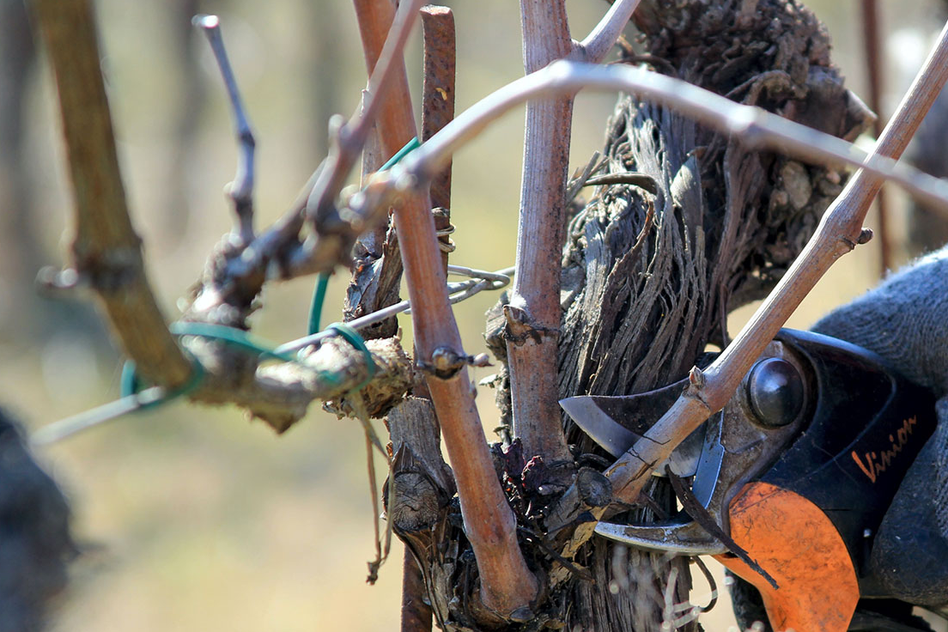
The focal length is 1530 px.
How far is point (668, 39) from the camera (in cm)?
60.7
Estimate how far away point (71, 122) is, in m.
0.34
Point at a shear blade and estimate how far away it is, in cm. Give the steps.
Position in the image: (632, 424)
Endpoints: (561, 401), (700, 448)
Size in the image = sqrt((700 - 561)**2 + (448 - 401)**2) = 147 px
Physical size ~ 4.9 cm
Depth = focal length * physical size / size in the image = 1530 * 4.9 / 147 = 51.0 cm
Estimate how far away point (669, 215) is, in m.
0.55
